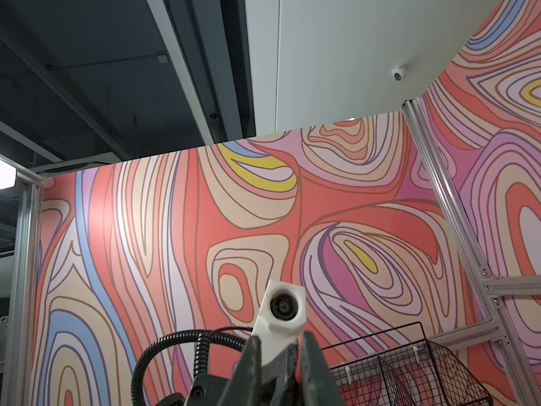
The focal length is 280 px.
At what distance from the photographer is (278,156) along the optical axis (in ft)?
2.381

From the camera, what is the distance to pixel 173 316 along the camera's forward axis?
62.3cm

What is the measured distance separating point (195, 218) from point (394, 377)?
546 millimetres

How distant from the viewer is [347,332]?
61.9 centimetres

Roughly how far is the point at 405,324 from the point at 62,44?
8.681 ft

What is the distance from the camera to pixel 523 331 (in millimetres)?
586

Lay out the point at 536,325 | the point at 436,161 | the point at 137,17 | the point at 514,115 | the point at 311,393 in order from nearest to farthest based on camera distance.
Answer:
1. the point at 311,393
2. the point at 514,115
3. the point at 536,325
4. the point at 436,161
5. the point at 137,17

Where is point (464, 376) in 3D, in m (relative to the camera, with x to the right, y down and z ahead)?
(0.423, 0.350, 0.596)

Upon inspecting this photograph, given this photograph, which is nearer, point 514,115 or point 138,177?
point 514,115

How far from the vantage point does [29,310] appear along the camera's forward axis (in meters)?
0.620

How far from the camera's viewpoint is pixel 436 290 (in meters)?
0.646

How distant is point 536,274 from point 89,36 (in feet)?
8.755

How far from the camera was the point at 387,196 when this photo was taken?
704 mm

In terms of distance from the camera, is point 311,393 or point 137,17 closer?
point 311,393

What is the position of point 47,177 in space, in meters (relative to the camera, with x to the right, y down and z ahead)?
(-0.546, -0.060, 0.705)

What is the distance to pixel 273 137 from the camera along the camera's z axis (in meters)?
0.739

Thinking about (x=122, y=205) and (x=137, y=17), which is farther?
(x=137, y=17)

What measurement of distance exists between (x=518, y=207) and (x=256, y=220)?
1.840 feet

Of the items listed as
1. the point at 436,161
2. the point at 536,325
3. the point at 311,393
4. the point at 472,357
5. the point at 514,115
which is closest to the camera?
the point at 311,393

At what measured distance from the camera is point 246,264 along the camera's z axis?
0.654 meters

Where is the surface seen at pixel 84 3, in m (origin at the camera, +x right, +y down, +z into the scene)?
(-1.221, -1.232, 1.828)

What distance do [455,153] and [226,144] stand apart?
0.586 metres

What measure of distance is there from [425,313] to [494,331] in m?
0.154
